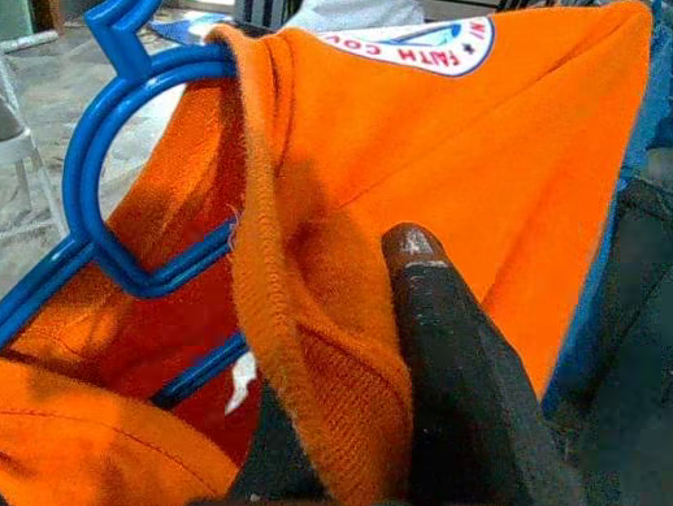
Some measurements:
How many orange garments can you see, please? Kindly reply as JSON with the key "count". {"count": 1}
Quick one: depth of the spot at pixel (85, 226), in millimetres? 133 mm
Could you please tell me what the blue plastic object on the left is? A clothes hanger
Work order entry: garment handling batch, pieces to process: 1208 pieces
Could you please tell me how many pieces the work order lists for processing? The work order lists 1208 pieces for processing.
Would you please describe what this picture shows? A black gripper is holding the edge of an orange garment with a printed white emblem, which is on a blue hanger.
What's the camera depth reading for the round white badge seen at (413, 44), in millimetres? 143 mm
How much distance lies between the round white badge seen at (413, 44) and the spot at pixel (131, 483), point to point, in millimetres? 148 mm
